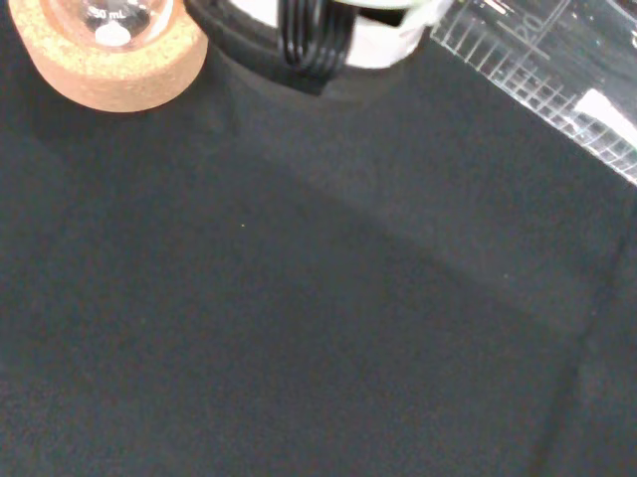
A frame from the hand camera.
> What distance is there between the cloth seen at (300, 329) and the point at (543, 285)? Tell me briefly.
They're about 11.9 centimeters apart.
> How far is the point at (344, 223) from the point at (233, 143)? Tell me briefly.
I'd say 6.3 centimeters.
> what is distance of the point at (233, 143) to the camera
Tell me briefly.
Somewhere near 27.8 centimeters.
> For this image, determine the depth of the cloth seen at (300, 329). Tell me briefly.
Around 26.3 centimeters.
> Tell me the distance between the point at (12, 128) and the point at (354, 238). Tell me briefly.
About 15.4 centimeters.
